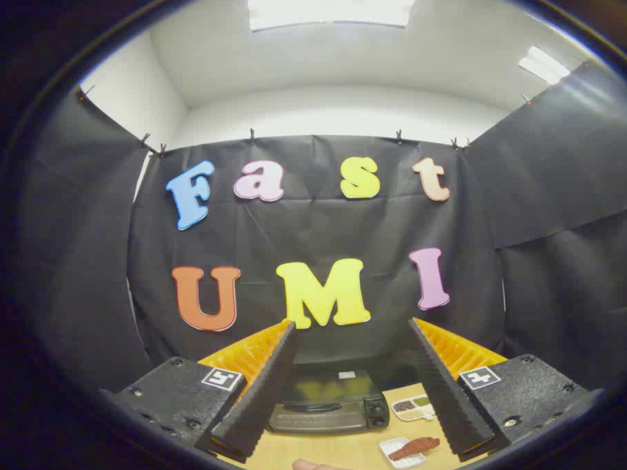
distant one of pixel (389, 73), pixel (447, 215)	Pixel (389, 73)
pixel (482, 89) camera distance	1281 mm
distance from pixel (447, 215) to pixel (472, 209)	178 mm
